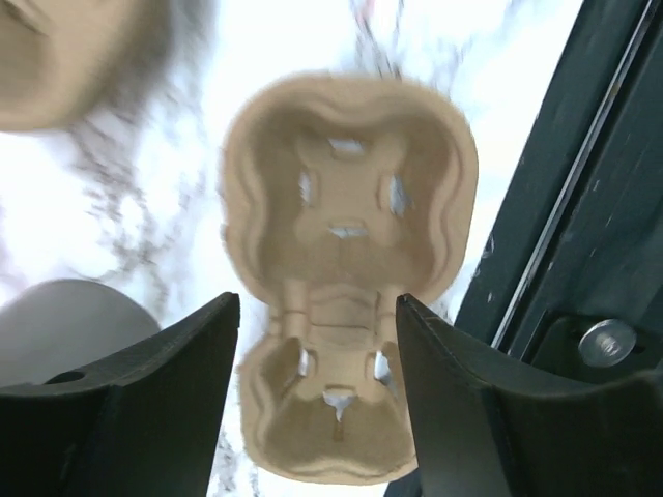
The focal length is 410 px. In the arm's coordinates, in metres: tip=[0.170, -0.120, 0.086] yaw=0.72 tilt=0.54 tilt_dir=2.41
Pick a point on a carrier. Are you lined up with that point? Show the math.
Carrier: at (347, 281)
Where the gripper would land: (330, 249)
Error right in the image ≈ 0.010 m
Error up in the image ≈ -0.009 m
Image right, in the arm's axes = (cos(yaw), sin(yaw)) = (cos(0.72), sin(0.72)) = (0.752, 0.659)
Image up, in the arm's axes = (-sin(yaw), cos(yaw)) = (-0.659, 0.752)
Move = error right × image right + error up × image up = 0.010 × (0.752, 0.659) + (-0.009) × (-0.659, 0.752) = (0.013, 0.000) m
New position = tip + move = (0.170, -0.120) + (0.013, 0.000) = (0.183, -0.120) m
Length of the move = √(0.013² + 0.000²) = 0.013 m
Lined up (within 0.02 m)? 0.013 < 0.02, so yes
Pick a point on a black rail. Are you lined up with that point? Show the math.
Black rail: at (580, 198)
Where the gripper would land: (330, 249)
Error right in the image ≈ 0.129 m
Error up in the image ≈ 0.025 m
Image right, in the arm's axes = (cos(yaw), sin(yaw)) = (cos(0.72), sin(0.72)) = (0.752, 0.659)
Image up, in the arm's axes = (-sin(yaw), cos(yaw)) = (-0.659, 0.752)
Move = error right × image right + error up × image up = 0.129 × (0.752, 0.659) + 0.025 × (-0.659, 0.752) = (0.081, 0.104) m
New position = tip + move = (0.170, -0.120) + (0.081, 0.104) = (0.251, -0.016) m
Length of the move = √(0.081² + 0.104²) = 0.132 m
Lined up (within 0.02 m)? 0.132 ≥ 0.02, so no
